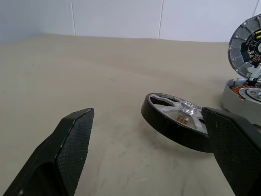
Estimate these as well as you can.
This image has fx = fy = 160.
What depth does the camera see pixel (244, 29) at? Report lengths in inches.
It's about 8.3 inches away.
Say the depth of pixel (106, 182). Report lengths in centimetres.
Roughly 10.7 centimetres.
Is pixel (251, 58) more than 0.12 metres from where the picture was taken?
Yep.
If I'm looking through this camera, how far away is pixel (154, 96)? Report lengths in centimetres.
16.4 centimetres, roughly.
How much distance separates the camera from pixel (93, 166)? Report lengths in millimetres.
It's 117 millimetres away.
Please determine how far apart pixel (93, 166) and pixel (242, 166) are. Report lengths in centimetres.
Just about 9.3 centimetres.
